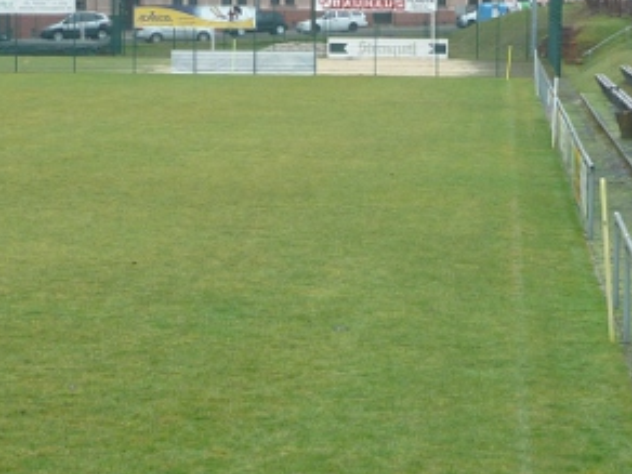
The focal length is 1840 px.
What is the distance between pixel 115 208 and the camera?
915 inches

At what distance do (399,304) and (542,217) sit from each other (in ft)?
21.4

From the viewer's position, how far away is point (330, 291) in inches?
676

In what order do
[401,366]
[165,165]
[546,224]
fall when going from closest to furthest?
[401,366]
[546,224]
[165,165]

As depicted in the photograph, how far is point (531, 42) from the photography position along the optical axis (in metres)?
71.6

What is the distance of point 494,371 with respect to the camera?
13.6 m

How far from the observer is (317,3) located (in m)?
69.4

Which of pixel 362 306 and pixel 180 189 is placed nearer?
pixel 362 306

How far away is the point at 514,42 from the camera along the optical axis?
7448cm

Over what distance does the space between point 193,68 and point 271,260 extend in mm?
43849

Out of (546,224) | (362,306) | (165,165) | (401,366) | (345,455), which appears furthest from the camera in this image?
(165,165)

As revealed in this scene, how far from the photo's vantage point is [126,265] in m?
18.7

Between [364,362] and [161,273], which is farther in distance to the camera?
[161,273]

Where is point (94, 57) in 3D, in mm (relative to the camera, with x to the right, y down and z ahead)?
(-8697, -7085, 73399)

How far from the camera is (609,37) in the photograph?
6714 centimetres

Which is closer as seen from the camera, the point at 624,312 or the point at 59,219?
the point at 624,312

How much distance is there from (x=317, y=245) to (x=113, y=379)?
22.8 feet

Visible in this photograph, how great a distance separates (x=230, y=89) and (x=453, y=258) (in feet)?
108

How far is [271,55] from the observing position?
62.8 m

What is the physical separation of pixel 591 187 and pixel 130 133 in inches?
586

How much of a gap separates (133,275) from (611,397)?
6.57 metres

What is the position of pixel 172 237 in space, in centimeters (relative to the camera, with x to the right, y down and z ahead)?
(-159, 0, 2075)

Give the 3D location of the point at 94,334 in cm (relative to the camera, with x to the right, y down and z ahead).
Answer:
(-177, 78, 1506)
